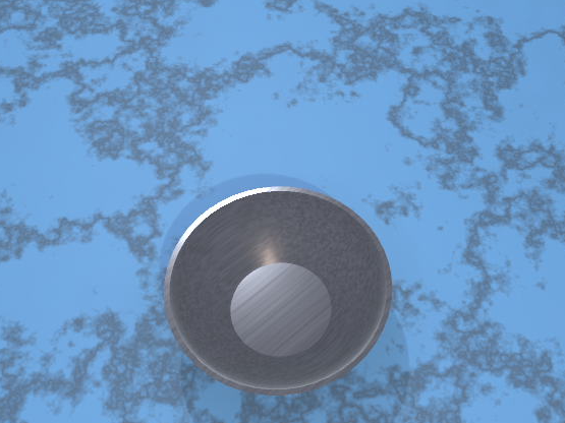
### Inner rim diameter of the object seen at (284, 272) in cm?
Approx. 8.7 centimetres

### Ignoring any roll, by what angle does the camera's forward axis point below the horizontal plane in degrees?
Approx. 60°

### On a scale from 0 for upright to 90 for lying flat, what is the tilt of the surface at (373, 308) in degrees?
Approx. 34°

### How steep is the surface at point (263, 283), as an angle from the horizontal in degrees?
Approx. 0°

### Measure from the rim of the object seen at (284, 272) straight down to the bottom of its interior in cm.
Approx. 2.7 centimetres

